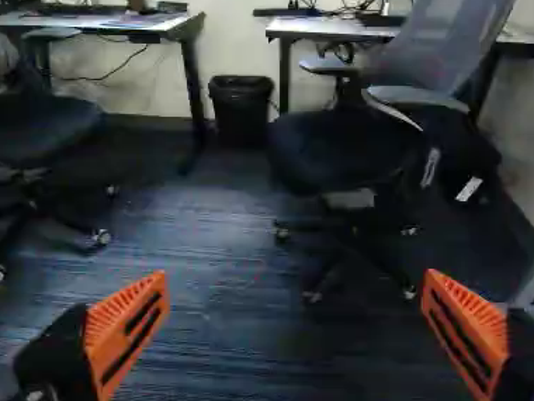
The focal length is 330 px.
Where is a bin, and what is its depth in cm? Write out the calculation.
Location: (242, 109)
Edges: (238, 146), (241, 76)
Span in pixels = sqrt((241 - 238)^2 + (146 - 76)^2) = 70 px
True span: about 42.3 cm
Distance from the camera = focal length * true span / span in pixels = 330 * 42.3 / 70 = 199.4 cm
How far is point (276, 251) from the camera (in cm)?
142.3
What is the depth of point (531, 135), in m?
1.55
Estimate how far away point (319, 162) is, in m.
1.00
